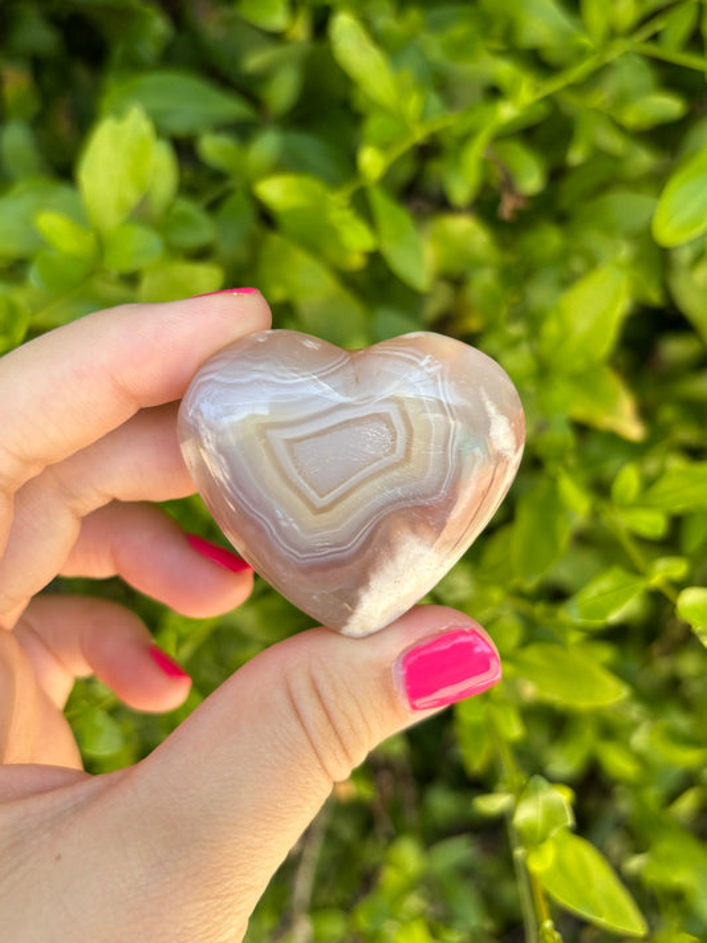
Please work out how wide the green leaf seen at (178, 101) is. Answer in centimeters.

1.4

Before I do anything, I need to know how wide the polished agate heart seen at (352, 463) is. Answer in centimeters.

5.2

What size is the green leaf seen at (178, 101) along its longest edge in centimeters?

3.2

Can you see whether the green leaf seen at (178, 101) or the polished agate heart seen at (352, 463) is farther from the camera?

green leaf

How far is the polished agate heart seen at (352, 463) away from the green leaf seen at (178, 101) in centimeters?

11.6

